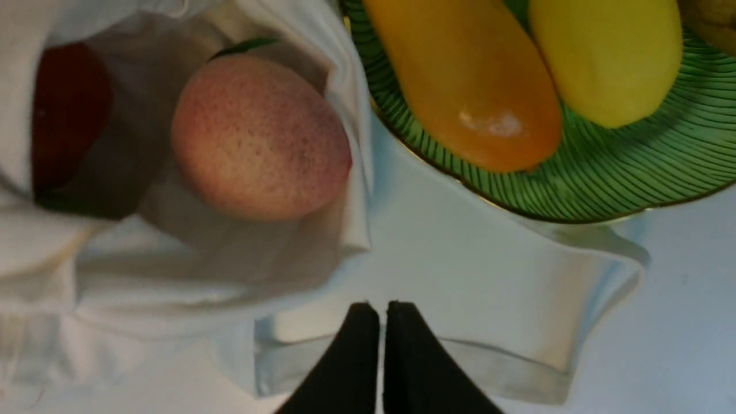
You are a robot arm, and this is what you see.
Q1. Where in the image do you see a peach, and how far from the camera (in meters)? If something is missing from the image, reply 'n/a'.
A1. [259, 138], 0.206 m

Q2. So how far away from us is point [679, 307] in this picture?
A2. 0.297 m

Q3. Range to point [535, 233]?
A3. 0.287 m

